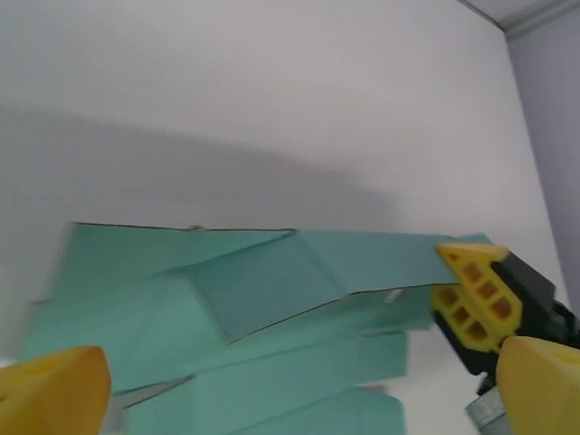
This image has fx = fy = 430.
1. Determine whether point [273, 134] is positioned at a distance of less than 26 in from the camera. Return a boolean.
true
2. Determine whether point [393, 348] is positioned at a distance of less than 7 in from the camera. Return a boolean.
false
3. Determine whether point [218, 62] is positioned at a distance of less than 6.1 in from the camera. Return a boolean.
false
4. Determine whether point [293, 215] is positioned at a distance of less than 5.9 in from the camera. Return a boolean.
false
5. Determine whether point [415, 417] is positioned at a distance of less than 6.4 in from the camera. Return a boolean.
false
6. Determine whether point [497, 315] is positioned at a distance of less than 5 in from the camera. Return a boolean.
false
